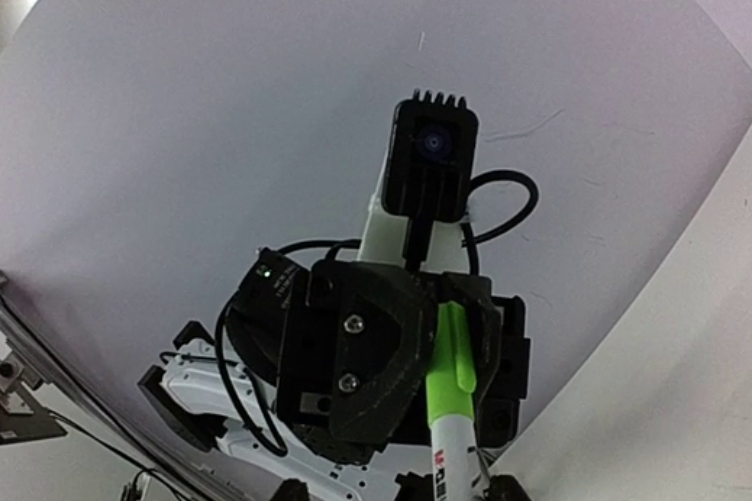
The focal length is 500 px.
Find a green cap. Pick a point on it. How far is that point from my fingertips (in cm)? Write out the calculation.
Where the fingertips would meet: at (410, 495), depth ~ 9.4 cm
Green cap: at (449, 378), depth ~ 11.7 cm
Ahead = object depth - fingertip depth = 11.7 - 9.4 = 2.3 cm
Right of the fingertips ~ 1.0 cm
Down from the fingertips ~ -1.9 cm
Distance = sqrt(ahead**2 + right**2 + down**2) = sqrt(2.3**2 + 1.0**2 + (-1.9)**2) = 3.1 cm
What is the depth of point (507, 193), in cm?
64.8
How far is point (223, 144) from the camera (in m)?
0.608
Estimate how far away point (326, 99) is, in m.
0.613
